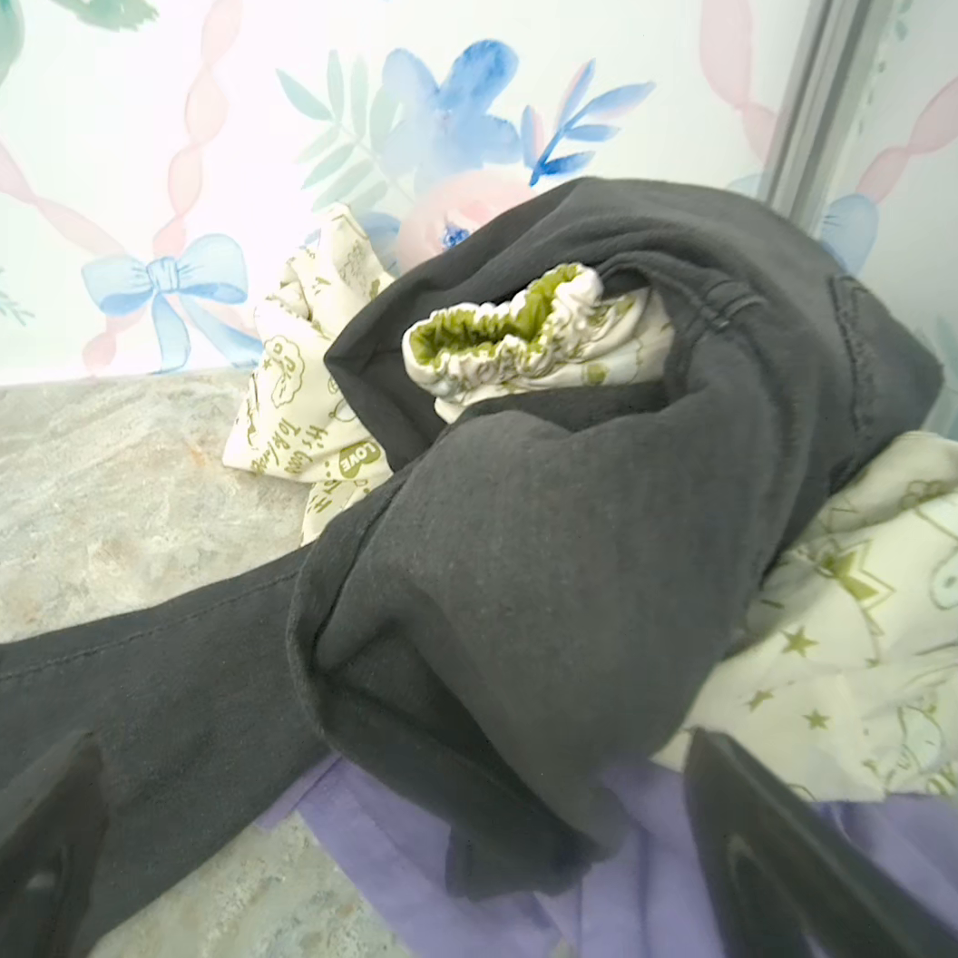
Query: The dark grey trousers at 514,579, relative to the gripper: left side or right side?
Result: Right.
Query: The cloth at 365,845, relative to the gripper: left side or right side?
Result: Left.
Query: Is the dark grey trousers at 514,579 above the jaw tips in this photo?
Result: Yes.
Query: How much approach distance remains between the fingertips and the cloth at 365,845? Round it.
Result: Approx. 10 centimeters.
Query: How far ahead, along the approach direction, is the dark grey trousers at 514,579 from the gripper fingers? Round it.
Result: Approx. 6 centimeters.
